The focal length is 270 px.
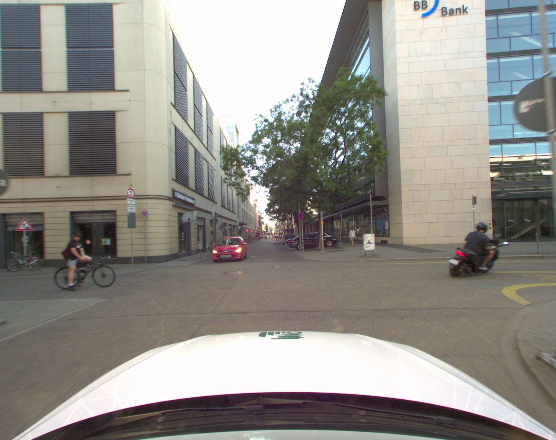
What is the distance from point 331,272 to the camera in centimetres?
928

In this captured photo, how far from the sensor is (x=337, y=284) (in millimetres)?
7368

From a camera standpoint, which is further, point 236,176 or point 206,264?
point 236,176

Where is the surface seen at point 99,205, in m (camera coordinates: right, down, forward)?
(-11.43, -0.88, 16.99)

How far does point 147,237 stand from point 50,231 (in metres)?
6.24

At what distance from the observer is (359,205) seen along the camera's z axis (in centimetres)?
2602

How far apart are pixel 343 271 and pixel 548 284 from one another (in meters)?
5.29

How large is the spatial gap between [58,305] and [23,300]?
1659 millimetres

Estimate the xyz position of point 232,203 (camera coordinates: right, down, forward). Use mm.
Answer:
(-8010, -2723, 46954)

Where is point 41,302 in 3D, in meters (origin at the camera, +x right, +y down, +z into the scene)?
(-5.97, 2.07, 6.61)

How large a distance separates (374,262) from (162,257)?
42.5 ft

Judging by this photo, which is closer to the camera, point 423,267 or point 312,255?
point 423,267

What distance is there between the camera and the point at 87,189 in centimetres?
1705

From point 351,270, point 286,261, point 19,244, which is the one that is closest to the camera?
point 351,270

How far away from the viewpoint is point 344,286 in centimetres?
706

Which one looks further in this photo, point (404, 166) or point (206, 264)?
point (404, 166)

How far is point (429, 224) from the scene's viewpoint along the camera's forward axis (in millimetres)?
20749

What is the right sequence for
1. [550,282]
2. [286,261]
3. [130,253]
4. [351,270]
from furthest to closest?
[130,253]
[286,261]
[351,270]
[550,282]

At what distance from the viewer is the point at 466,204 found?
2056 centimetres

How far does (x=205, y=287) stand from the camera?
748cm

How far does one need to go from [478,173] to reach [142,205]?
79.6ft

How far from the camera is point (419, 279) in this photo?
7686 mm

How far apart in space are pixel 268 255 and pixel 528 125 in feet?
60.0
